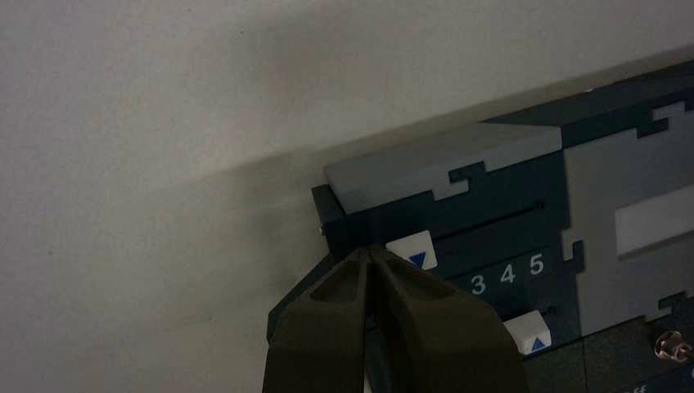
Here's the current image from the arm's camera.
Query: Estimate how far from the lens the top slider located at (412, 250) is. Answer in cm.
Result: That's 14.0cm.
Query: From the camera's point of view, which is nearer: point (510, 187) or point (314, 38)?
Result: Point (510, 187) is closer to the camera.
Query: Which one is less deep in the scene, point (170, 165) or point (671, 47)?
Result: Point (170, 165) is in front.
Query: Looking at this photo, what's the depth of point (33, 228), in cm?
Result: 20.6cm from the camera.
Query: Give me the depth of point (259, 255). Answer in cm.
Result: Approximately 23.1cm.
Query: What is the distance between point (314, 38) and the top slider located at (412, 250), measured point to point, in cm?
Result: Straight line: 14.0cm.
